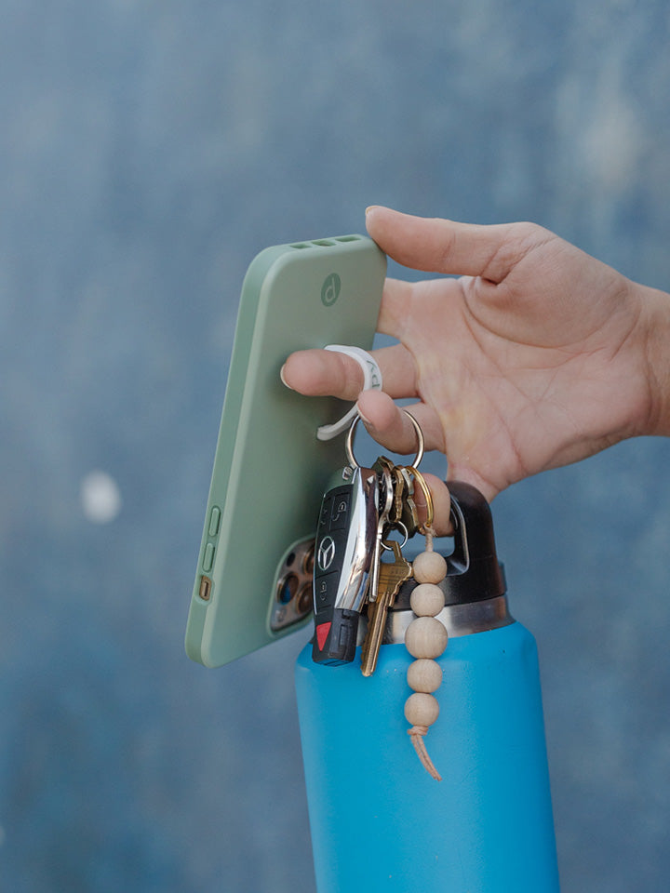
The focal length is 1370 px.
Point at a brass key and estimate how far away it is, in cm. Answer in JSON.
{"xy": [382, 605], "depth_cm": 47.1}
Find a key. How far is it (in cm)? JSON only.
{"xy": [343, 561], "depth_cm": 46.5}
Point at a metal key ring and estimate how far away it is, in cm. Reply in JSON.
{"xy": [416, 430], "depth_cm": 51.5}
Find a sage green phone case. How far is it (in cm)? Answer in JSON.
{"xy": [275, 444], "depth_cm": 50.6}
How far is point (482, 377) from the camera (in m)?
0.617
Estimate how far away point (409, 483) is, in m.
0.483
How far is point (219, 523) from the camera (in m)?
0.500
